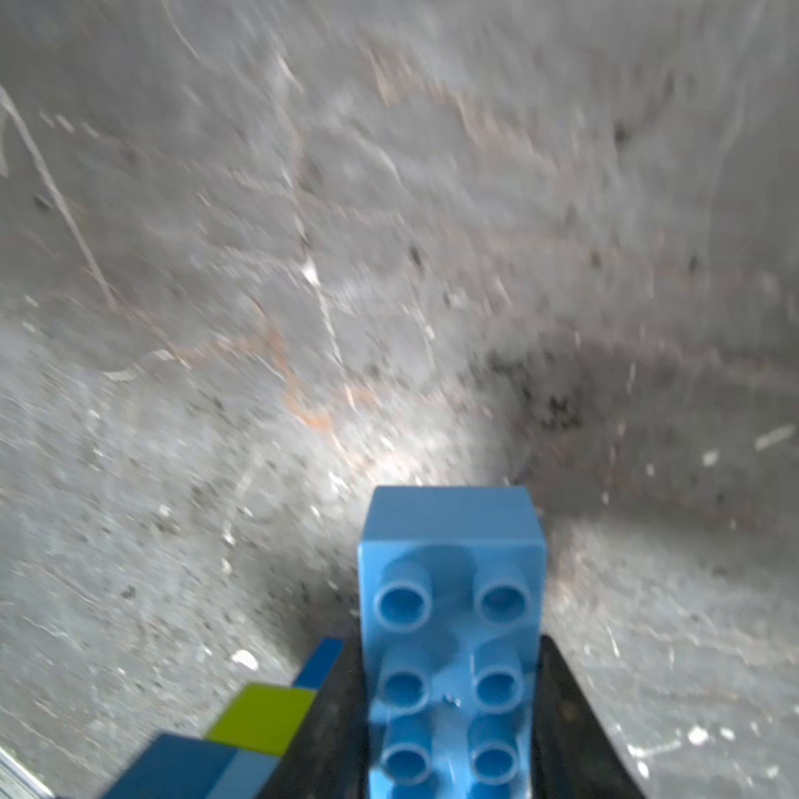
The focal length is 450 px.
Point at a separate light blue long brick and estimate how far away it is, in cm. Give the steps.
Pixel: (451, 558)
Edge pixels: (362, 642), (538, 642)
Span in pixels = 538 - 362 = 176 px
Physical span ~ 3.2 cm
Depth = focal length * physical span / span in pixels = 450 * 3.2 / 176 = 8.2 cm
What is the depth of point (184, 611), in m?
0.175
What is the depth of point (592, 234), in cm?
9.7
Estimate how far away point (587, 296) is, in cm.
10.0
